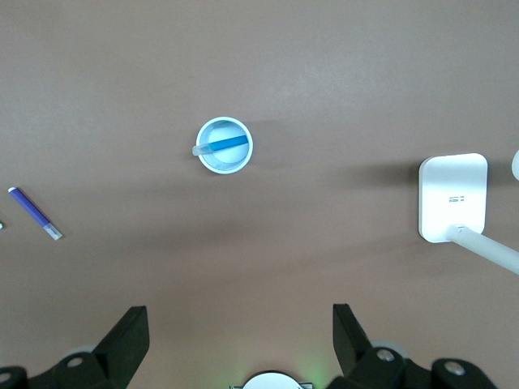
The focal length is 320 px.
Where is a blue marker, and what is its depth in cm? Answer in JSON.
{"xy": [17, 194], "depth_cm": 61.5}
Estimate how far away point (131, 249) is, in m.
0.644
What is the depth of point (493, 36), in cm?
54.0
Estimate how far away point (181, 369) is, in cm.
70.5
